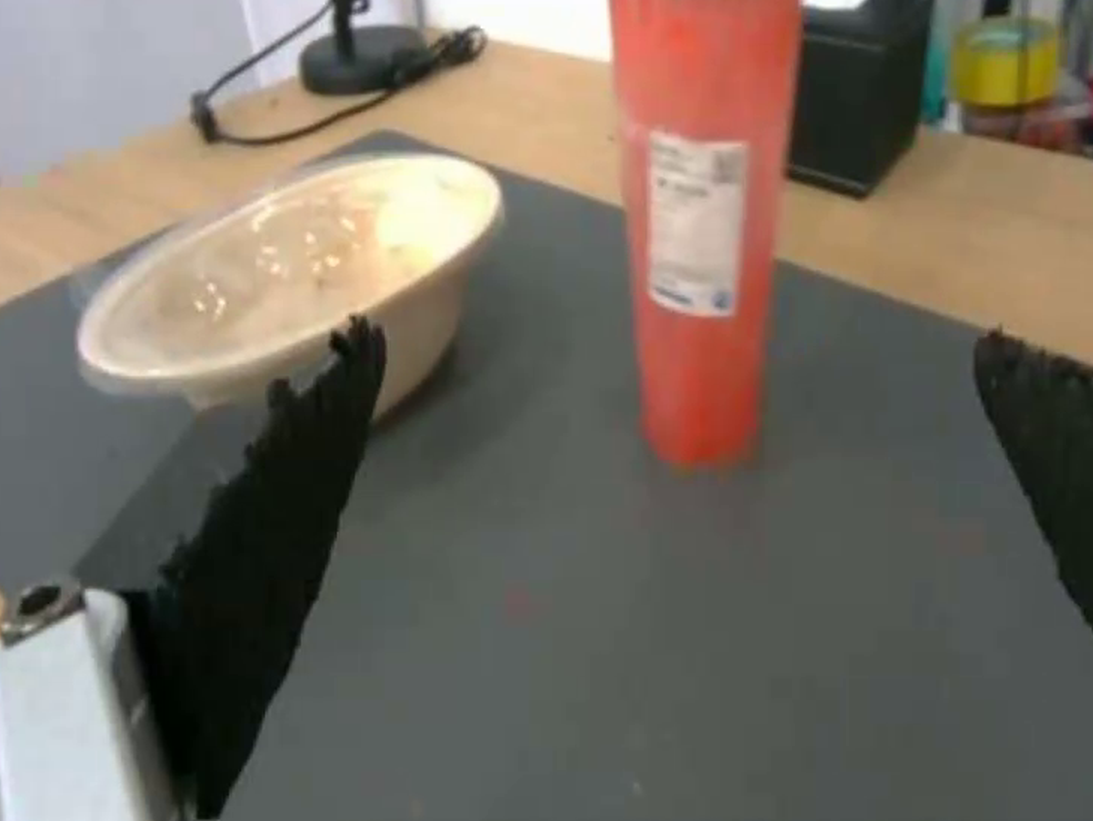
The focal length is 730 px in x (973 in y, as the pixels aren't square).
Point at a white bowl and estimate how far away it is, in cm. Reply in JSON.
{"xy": [232, 304], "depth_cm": 38.2}
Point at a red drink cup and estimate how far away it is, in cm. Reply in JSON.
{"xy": [707, 35], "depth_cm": 25.2}
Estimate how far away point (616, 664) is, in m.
0.27
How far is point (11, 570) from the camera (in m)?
0.32
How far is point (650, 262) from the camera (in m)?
0.31
